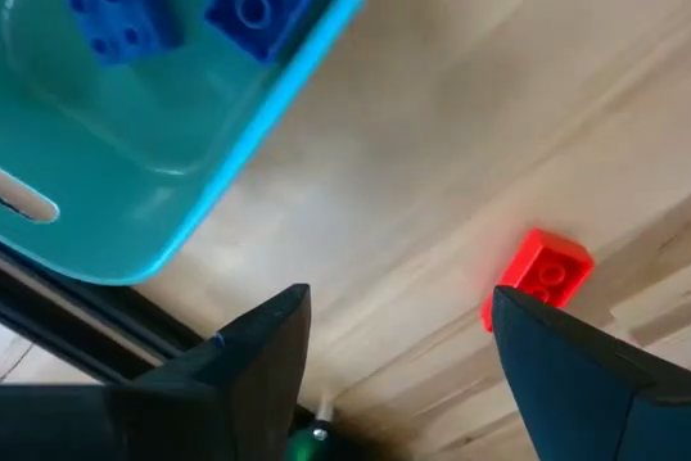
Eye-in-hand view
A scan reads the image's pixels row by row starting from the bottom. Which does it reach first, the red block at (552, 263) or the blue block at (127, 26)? the red block
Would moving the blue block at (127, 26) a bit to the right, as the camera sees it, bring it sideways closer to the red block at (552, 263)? yes
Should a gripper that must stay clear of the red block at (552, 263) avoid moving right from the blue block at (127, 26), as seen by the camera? yes
